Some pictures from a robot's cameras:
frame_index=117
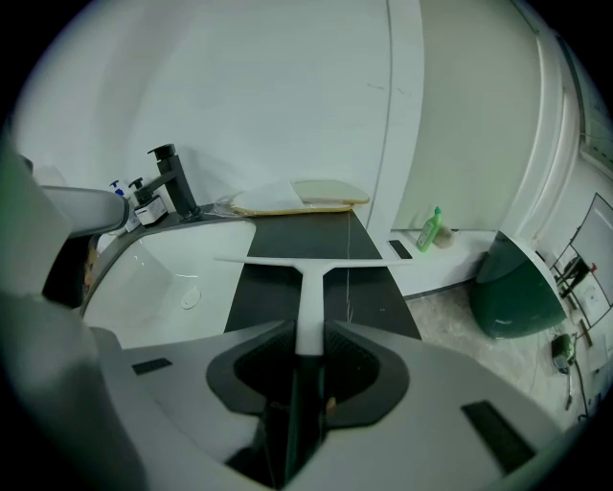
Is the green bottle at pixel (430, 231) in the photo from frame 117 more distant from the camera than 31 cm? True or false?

true

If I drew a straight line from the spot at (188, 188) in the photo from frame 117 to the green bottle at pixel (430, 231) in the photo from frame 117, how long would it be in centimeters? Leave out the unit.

100.6

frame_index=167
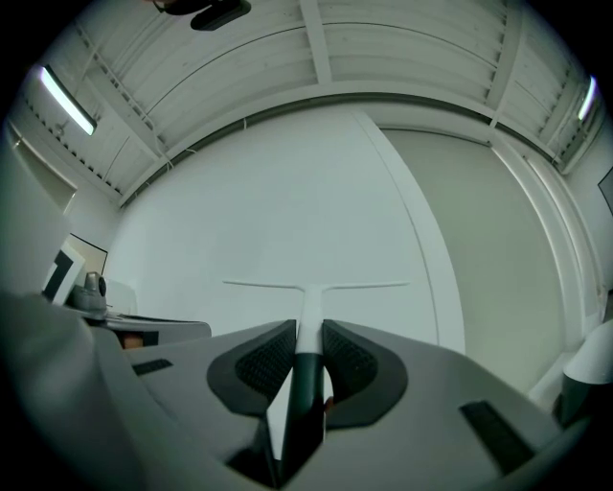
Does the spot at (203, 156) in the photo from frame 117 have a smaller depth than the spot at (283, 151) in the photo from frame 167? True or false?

true

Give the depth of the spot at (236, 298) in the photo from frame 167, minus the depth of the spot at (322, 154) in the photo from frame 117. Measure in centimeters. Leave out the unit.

11.4

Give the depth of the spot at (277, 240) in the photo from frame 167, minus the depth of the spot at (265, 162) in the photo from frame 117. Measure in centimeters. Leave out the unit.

16.4

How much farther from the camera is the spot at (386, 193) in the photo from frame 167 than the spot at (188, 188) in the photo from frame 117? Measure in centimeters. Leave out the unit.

17.3

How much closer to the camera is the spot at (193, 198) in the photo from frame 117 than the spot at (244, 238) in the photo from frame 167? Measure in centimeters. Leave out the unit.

17.4

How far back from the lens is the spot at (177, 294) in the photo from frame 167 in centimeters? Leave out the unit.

48.1

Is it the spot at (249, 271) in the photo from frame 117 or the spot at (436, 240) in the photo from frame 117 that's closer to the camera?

spot at (249, 271) in the photo from frame 117

